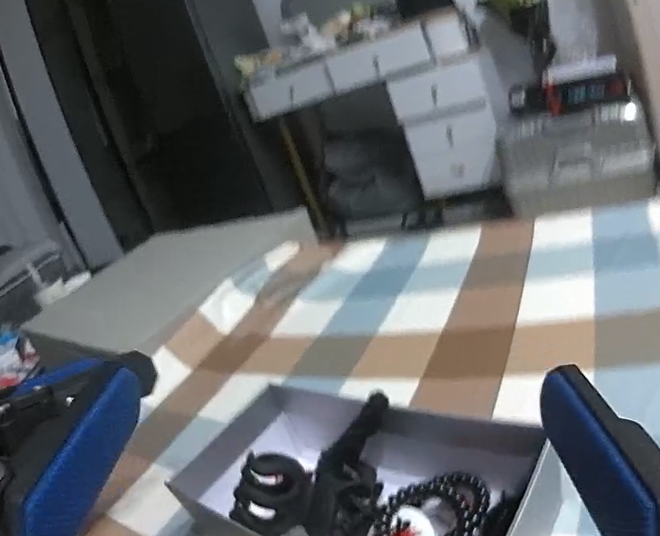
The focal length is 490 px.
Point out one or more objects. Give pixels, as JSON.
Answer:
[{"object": "black beaded bracelet", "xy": [437, 527]}, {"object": "black coiled band", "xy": [269, 492]}]

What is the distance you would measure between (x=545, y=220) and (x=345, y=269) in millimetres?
241

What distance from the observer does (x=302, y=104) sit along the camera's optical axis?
5.947ft

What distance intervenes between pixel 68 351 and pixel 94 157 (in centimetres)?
238.2

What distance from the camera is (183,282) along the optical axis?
2.045ft

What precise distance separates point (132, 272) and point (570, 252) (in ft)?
2.15

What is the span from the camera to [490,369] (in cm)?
33.1

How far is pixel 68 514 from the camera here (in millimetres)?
71

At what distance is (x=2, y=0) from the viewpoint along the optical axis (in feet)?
7.47

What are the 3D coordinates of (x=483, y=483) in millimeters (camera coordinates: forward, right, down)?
(225, 78, 113)

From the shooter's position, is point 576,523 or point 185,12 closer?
point 576,523

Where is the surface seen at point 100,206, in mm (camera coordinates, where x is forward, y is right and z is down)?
(2768, -1430, -359)

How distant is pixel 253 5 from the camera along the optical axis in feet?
6.97

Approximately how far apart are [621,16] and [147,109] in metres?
2.07

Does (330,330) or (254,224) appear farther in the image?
(254,224)

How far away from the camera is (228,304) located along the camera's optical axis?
564 mm

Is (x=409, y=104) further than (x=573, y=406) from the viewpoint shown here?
Yes

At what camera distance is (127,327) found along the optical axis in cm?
53.9
